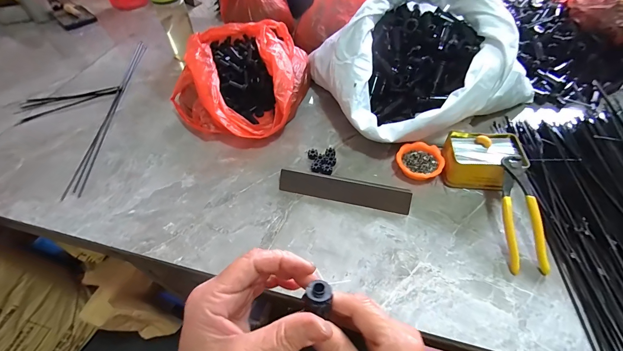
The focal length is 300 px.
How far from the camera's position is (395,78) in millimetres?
590

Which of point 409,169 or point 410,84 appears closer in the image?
point 409,169

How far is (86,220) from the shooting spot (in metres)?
0.504

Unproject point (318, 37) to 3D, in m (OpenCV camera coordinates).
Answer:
(0.018, -0.349, 0.753)

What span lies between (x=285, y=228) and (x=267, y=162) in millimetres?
145

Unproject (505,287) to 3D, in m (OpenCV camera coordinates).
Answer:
(0.260, 0.151, 0.401)

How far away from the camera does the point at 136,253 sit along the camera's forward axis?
0.459m

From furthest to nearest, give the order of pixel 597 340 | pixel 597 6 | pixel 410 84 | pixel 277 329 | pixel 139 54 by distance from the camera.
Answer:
pixel 139 54
pixel 597 6
pixel 410 84
pixel 597 340
pixel 277 329

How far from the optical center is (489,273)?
41.3 cm

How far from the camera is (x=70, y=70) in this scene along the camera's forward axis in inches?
38.38

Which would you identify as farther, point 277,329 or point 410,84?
point 410,84

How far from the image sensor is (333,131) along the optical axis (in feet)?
1.988

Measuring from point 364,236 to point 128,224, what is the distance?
384 millimetres

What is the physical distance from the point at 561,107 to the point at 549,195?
28.4 cm

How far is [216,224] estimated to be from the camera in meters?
0.483

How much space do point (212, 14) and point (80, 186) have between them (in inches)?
28.84

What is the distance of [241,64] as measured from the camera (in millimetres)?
652

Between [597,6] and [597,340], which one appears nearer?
[597,340]

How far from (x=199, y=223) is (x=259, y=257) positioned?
0.308 metres

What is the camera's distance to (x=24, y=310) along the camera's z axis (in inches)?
37.47

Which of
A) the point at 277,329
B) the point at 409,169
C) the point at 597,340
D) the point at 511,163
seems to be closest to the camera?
the point at 277,329

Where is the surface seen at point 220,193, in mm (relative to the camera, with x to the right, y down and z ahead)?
(-158, 31, 518)

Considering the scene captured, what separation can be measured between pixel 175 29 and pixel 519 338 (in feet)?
3.006
